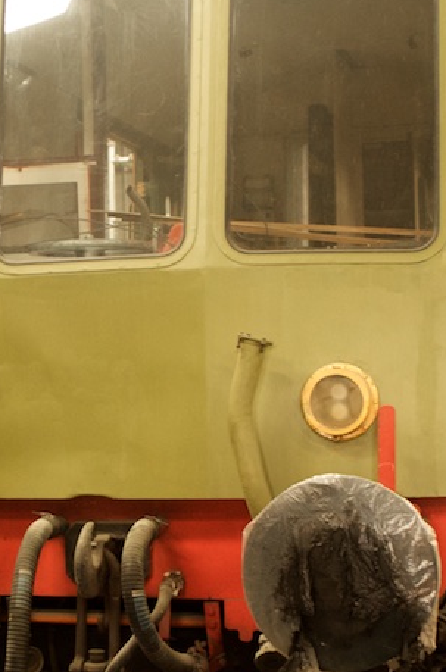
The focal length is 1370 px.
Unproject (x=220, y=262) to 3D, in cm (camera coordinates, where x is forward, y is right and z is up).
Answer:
(408, -1, 22)

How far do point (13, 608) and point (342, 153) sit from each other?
1.64m

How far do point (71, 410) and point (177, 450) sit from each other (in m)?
0.36

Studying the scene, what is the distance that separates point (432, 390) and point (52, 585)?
4.27 feet

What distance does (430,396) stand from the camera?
3955mm

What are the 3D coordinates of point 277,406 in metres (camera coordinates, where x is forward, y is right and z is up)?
(4.01, 0.16, -0.21)

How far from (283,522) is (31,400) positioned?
3.32 feet

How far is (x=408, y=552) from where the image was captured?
3514 mm

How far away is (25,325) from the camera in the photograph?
13.8 feet

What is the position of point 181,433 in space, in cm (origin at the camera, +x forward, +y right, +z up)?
(406, -12, -29)

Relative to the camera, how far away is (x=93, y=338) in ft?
13.6

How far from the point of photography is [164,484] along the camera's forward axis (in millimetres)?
4070

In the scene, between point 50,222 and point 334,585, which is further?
point 50,222

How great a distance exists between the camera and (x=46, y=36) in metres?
4.33

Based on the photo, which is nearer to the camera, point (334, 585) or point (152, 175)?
point (334, 585)

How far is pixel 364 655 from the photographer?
3.61m

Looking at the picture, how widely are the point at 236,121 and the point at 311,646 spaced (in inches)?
62.2

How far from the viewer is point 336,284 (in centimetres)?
403

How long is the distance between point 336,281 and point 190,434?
2.03ft

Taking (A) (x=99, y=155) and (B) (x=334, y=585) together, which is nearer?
(B) (x=334, y=585)

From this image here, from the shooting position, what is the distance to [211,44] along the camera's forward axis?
4.18 meters
